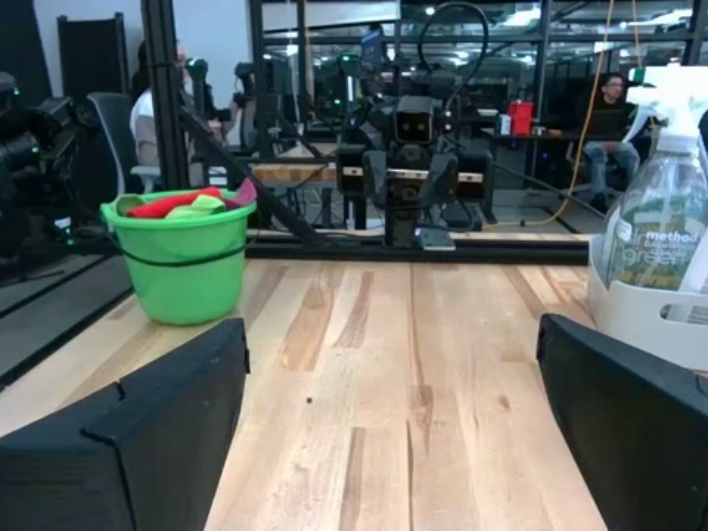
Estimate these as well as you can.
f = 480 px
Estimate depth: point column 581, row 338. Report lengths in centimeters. 9.1 cm
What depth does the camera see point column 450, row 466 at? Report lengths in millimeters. 344 mm
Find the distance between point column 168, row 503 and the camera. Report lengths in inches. 2.8 in
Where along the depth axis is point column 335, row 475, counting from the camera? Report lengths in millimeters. 337 mm
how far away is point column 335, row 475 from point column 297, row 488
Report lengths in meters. 0.028 m
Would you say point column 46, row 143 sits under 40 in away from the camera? Yes
